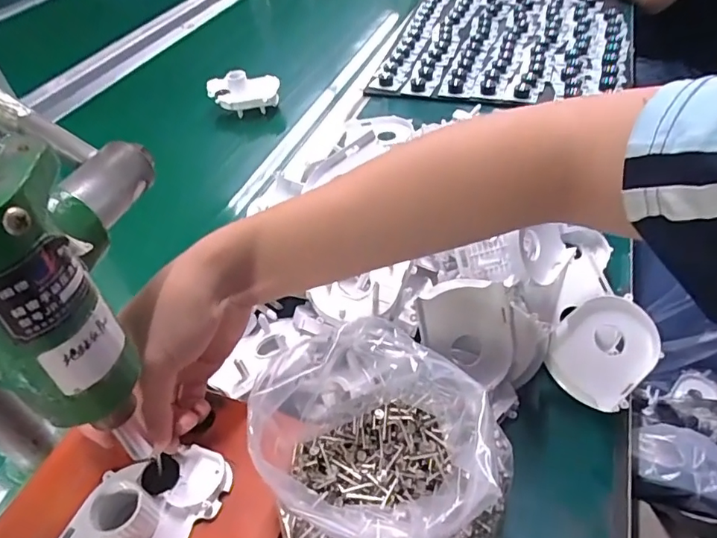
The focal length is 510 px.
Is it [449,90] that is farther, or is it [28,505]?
[449,90]

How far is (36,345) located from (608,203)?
0.903 ft

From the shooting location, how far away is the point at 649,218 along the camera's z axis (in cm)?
25.6

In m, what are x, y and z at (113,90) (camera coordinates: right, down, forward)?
(-0.393, -0.287, 0.825)

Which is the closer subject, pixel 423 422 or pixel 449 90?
pixel 423 422

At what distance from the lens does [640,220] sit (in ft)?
0.85

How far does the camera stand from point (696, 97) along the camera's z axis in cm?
24.1

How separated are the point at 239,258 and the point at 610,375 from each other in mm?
277

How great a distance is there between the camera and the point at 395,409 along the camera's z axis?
11.21 inches

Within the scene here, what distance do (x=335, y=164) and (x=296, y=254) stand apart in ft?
0.63

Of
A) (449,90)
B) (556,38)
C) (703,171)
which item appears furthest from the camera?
(556,38)

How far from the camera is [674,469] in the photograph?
484 millimetres

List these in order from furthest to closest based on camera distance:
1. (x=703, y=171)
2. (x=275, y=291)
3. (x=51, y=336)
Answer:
1. (x=275, y=291)
2. (x=703, y=171)
3. (x=51, y=336)

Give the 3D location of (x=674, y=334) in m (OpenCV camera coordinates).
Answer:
(0.486, 0.100, 0.791)

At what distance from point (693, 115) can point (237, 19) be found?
1279 millimetres

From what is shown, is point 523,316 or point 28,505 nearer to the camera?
point 28,505

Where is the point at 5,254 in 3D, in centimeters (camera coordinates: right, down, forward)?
(-10.6, -0.4, 15.4)

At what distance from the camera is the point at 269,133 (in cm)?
73.1

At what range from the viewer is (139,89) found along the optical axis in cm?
86.8

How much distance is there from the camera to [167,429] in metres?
0.28

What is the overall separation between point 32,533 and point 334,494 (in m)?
0.16

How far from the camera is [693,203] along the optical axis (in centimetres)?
23.6

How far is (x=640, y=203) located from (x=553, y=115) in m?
0.07
